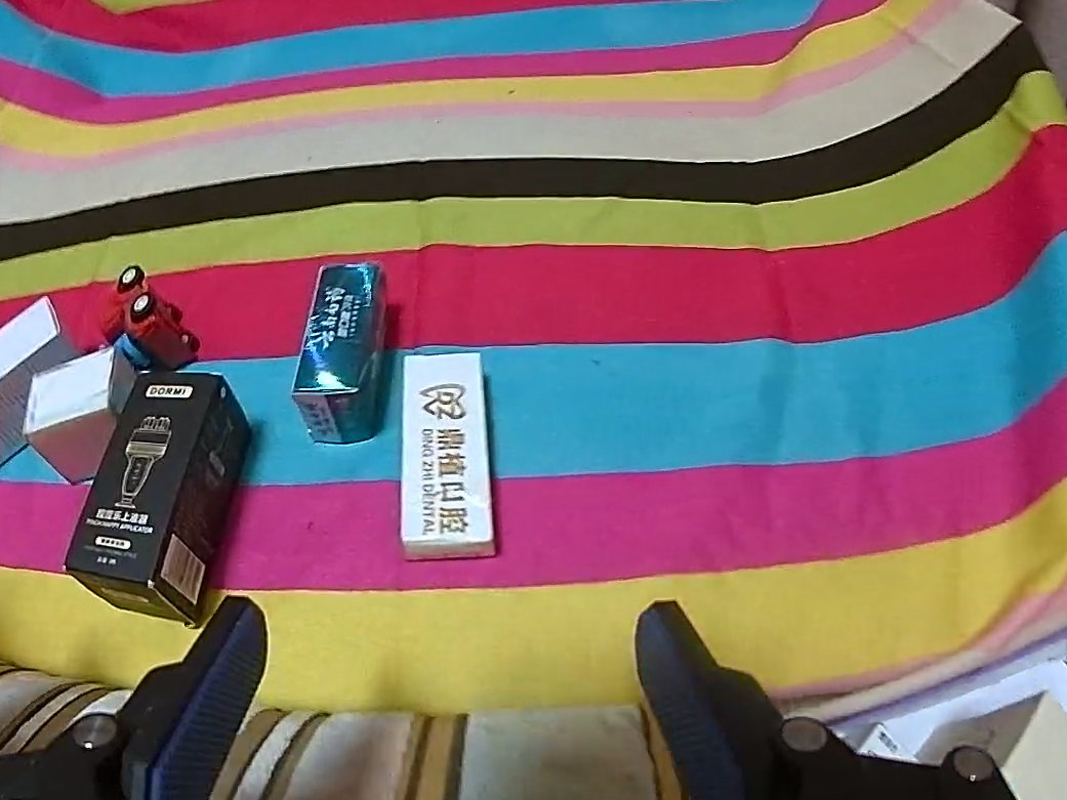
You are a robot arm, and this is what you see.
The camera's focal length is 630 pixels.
Robot gripper fingers open to 6.9 centimetres: is the white box located at (445, 413) narrow enough to fit between them? -> yes
Determine if the barcode box located at (144, 546) sits right or left of the white box located at (445, 413) in the picture. -> left
Starting from the barcode box located at (144, 546), which way in the image do you go to reach the white box located at (445, 413): up or down? -> up
